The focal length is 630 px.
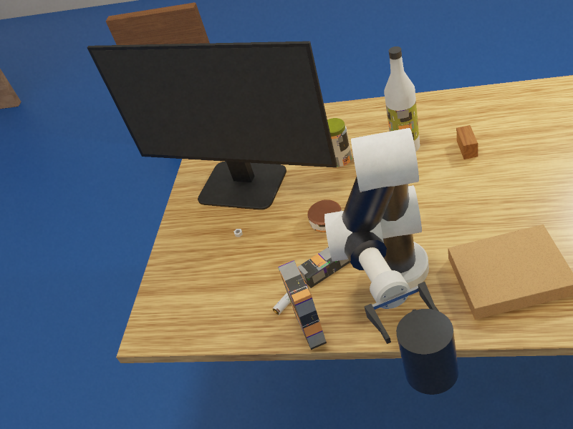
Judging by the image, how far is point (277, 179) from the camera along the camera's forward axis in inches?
67.28

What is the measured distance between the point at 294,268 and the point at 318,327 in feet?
0.434

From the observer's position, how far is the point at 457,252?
4.494 feet

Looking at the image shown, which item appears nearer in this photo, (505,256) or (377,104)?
(505,256)

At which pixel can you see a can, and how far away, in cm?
(319, 212), 155.2 cm

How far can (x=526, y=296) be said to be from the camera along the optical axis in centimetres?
125.8

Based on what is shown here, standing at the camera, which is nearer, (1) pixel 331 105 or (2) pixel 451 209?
(2) pixel 451 209

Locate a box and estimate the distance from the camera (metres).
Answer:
[302, 304], 1.219 metres

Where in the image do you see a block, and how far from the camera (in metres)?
(467, 141), 1.595 metres

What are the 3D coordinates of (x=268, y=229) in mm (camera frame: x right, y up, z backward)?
(-45, -39, -1599)

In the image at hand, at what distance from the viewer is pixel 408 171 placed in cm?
109.1

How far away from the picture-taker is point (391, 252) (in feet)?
4.345

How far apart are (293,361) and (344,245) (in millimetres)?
945

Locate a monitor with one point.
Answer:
(223, 111)

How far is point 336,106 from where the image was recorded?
1897mm

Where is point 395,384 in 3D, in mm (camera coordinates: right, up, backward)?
(331, -520, -1925)

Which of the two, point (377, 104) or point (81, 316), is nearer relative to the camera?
point (377, 104)

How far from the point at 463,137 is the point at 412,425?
841mm

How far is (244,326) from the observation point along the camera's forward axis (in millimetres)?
1407

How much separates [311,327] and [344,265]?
22.9 cm

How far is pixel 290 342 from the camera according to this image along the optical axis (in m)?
1.352
